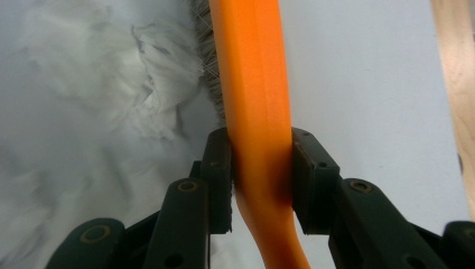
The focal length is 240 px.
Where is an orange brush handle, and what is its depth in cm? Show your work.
Location: (247, 19)
Endpoints: (230, 137), (290, 129)
Span in the image = √((290 − 230)² + (137 − 129)²) = 61 px
Actual span ≈ 2.2 cm
Distance from the camera = focal length × actual span / span in the image = 240 × 2.2 / 61 = 8.7 cm
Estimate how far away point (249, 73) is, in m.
0.083
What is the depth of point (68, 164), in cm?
12.6
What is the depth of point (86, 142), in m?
0.128
